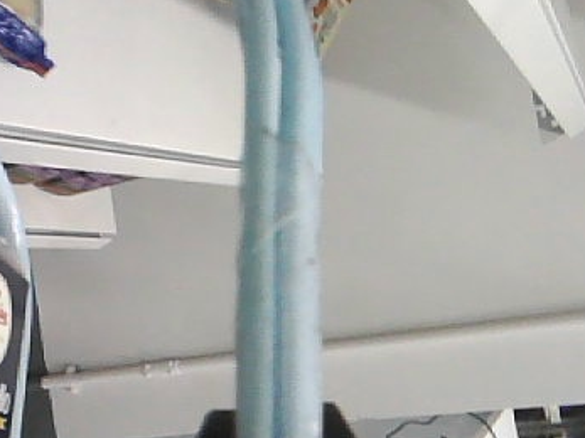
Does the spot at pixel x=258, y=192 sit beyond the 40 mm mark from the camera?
Yes.
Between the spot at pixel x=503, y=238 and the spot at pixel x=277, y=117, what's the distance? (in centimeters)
Approximately 100.6 cm.
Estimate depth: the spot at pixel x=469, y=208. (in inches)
Approximately 42.6 in.
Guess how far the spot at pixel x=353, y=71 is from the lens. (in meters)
Approximately 1.142 m.
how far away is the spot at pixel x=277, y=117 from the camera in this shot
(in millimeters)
Approximately 96 mm.
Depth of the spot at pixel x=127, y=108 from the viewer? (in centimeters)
Approximately 66.8 cm.
